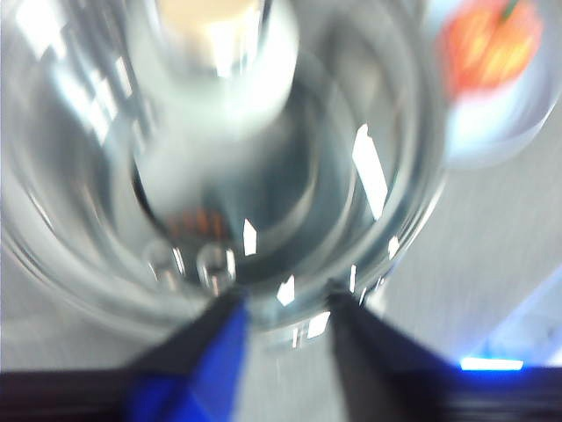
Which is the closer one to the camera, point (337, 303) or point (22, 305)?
point (337, 303)

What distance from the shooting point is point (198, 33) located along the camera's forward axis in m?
0.14

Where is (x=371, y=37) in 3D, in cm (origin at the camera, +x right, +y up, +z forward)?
(4.9, 10.2, 23.4)

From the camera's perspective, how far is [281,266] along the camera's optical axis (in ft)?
0.88

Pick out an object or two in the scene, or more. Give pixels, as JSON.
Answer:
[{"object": "lid", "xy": [212, 158]}]

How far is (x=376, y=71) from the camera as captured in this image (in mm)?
240

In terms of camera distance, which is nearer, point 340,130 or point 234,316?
point 234,316

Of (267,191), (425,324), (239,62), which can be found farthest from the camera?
(425,324)

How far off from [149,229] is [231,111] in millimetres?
147

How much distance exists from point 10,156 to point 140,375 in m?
0.19

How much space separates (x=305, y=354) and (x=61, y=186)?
207 millimetres

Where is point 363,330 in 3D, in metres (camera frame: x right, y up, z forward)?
(0.018, -0.028, 0.094)

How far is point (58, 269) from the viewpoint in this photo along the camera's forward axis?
0.18m

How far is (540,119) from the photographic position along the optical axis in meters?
0.37

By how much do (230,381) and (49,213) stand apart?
15.4 cm

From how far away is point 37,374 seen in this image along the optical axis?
5.7 cm

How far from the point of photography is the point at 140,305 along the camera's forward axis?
0.19m

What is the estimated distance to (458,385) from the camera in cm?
5.4
